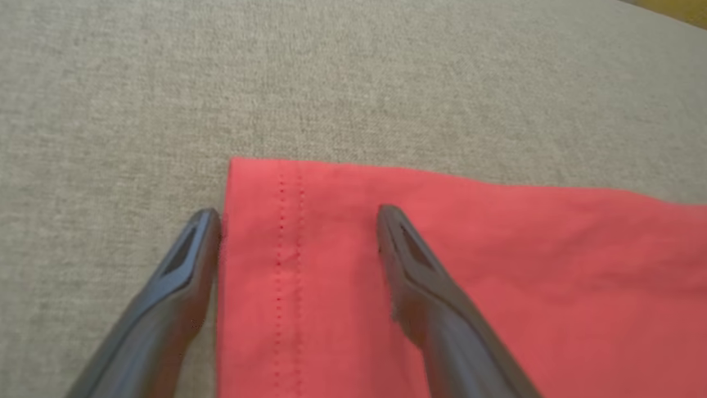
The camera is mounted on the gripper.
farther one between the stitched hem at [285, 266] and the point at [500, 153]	the point at [500, 153]
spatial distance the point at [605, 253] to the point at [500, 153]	44 mm
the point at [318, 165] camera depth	114 mm
